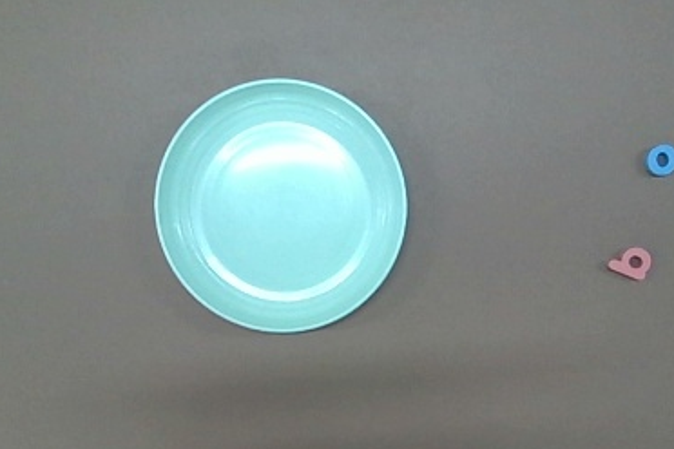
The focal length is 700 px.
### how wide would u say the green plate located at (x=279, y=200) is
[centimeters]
19.7

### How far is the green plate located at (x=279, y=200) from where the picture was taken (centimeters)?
57.1

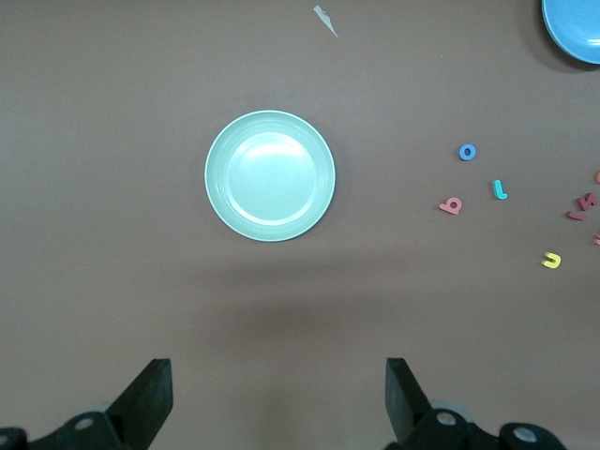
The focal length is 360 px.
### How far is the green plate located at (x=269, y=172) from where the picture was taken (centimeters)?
57.1

